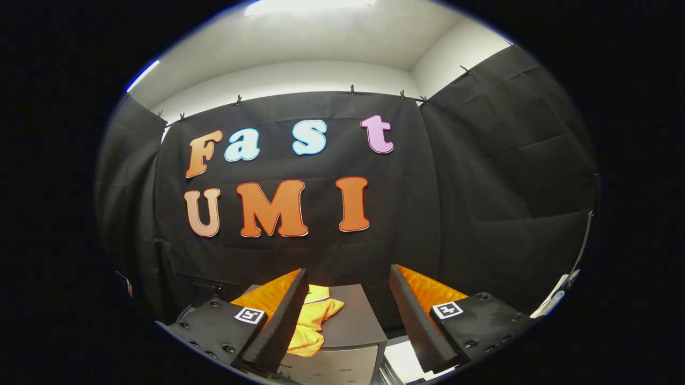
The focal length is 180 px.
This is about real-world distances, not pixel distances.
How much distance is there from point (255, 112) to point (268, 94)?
34.3 cm

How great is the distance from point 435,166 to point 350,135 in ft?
1.856

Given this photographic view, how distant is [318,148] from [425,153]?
64.7 cm

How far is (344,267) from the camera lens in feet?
2.803

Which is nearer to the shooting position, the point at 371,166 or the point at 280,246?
the point at 280,246

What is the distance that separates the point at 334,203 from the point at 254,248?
1.668 ft

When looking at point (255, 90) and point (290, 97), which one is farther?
point (255, 90)

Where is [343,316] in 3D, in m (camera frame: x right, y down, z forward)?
(-0.011, 0.321, 0.329)

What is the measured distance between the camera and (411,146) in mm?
986

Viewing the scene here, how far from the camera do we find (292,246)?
825 mm

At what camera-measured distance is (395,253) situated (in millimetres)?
897

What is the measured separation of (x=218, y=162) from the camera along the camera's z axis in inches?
32.26

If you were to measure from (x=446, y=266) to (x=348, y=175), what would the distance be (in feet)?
2.793

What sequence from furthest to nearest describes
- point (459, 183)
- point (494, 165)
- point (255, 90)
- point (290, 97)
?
point (255, 90) > point (290, 97) > point (459, 183) > point (494, 165)

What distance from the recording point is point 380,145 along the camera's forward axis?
952 millimetres

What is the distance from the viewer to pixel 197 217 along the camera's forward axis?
2.489ft

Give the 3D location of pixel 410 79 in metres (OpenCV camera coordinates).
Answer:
(0.660, -1.446, 1.323)

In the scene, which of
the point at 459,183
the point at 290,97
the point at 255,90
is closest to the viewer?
the point at 459,183

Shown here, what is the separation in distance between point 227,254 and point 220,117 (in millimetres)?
1055

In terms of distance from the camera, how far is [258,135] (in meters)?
0.882

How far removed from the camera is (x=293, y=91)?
108.1 centimetres

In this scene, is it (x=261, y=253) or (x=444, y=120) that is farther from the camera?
(x=444, y=120)

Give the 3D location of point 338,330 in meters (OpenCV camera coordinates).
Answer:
(-0.020, 0.321, 0.270)
